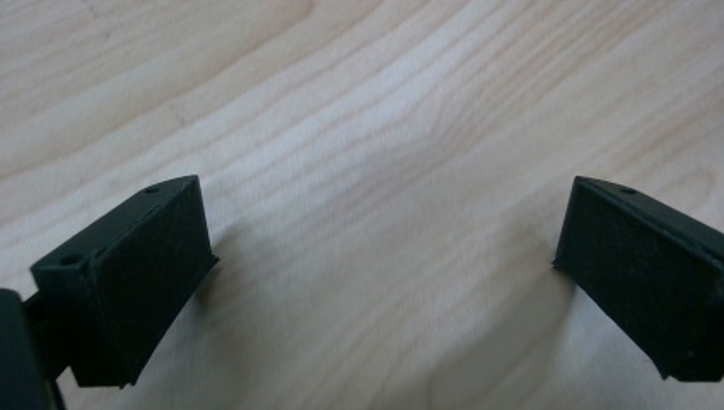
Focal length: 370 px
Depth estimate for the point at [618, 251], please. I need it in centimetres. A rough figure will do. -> Approx. 7 cm
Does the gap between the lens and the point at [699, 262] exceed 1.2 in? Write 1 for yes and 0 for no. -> 1
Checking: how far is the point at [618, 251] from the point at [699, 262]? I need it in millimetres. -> Approx. 15 mm
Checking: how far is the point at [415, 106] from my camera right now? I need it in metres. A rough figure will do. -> Approx. 0.12 m
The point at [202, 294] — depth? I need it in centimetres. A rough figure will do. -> Approx. 10 cm
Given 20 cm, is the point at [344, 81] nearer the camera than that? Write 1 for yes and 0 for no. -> 1
